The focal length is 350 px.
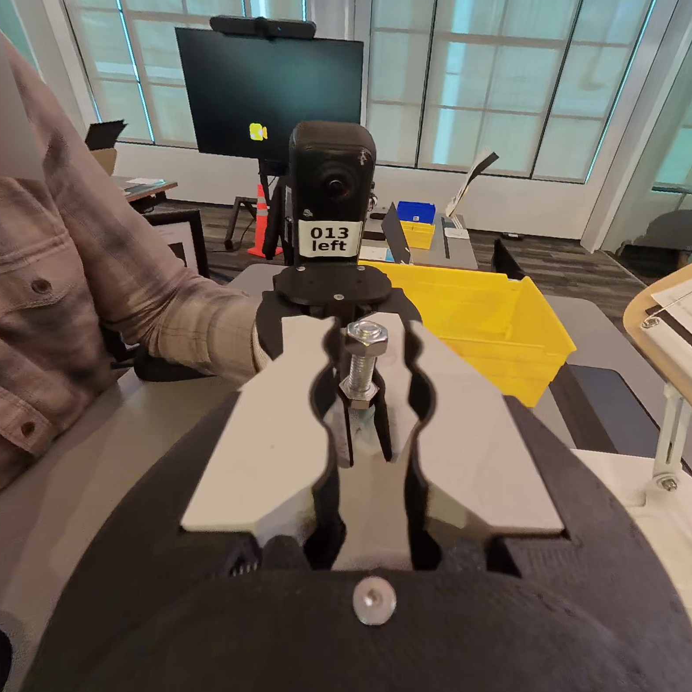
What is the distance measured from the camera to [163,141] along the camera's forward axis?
512.5 centimetres

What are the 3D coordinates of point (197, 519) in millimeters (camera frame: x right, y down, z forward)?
(-26, 32, 65)

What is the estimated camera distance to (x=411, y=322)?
12.5 cm

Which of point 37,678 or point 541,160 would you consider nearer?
point 37,678

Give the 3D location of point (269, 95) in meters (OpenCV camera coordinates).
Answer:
(-0.667, -2.261, 3.379)

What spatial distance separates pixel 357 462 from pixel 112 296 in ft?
1.081

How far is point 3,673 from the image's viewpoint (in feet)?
0.755

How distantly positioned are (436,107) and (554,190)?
1873 mm

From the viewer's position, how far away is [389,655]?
0.140 ft

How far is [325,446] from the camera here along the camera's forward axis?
7.8 cm

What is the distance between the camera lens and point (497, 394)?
90 millimetres

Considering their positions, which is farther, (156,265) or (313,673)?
(156,265)

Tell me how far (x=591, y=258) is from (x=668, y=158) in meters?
1.330

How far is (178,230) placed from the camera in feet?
2.710

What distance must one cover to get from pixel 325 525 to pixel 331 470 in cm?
27.1

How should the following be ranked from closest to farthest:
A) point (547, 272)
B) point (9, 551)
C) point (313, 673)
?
point (313, 673), point (9, 551), point (547, 272)

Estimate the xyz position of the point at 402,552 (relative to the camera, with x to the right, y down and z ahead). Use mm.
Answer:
(50, 178, 291)

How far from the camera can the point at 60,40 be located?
4.525 meters

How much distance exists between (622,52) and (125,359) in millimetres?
5771

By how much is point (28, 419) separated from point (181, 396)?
140 mm

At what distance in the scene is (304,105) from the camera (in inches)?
132.37

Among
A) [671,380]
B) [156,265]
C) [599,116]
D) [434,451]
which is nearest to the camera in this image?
[434,451]
